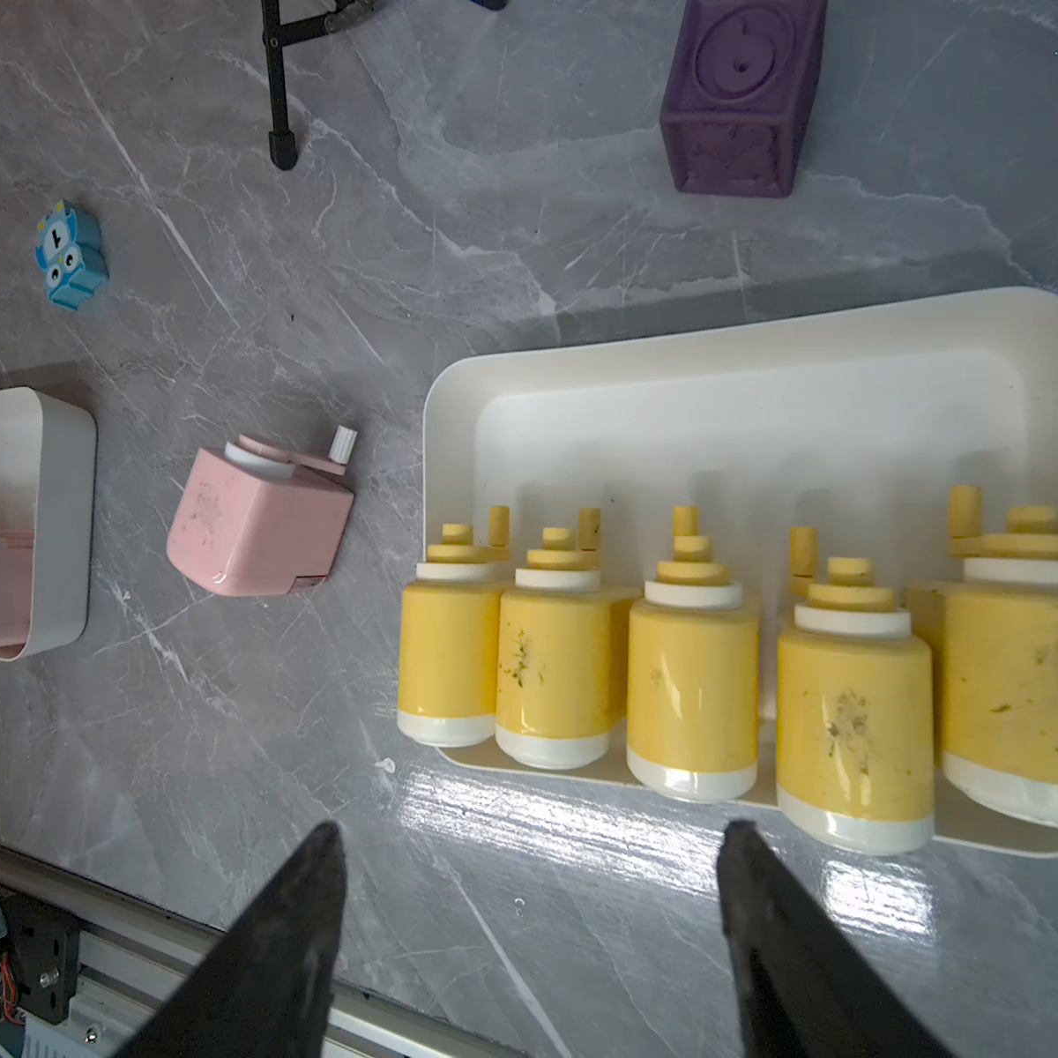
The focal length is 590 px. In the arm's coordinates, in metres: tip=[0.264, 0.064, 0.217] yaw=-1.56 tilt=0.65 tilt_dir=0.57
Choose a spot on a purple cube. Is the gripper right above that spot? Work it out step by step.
Purple cube: at (748, 53)
Spot straight below the gripper: (665, 702)
Gap right in the image ≈ 0.032 m
Gap up in the image ≈ 0.237 m
Image right, in the arm's axes = (cos(yaw), sin(yaw)) = (cos(-1.56), sin(-1.56)) = (0.011, -1.000)
Image up, in the arm's axes = (-sin(yaw), cos(yaw)) = (1.000, 0.011)
Move = gap right · image right + gap up · image up = 0.032 · (0.011, -1.000) + 0.237 · (1.000, 0.011) = (0.237, -0.029) m
Target = tip + move = (0.264, 0.064) + (0.237, -0.029) = (0.501, 0.035) m
Distance to move = √(0.237² + (-0.029)²) = 0.239 m
Lined up (within 0.02 m)? 0.239 ≥ 0.02, so no
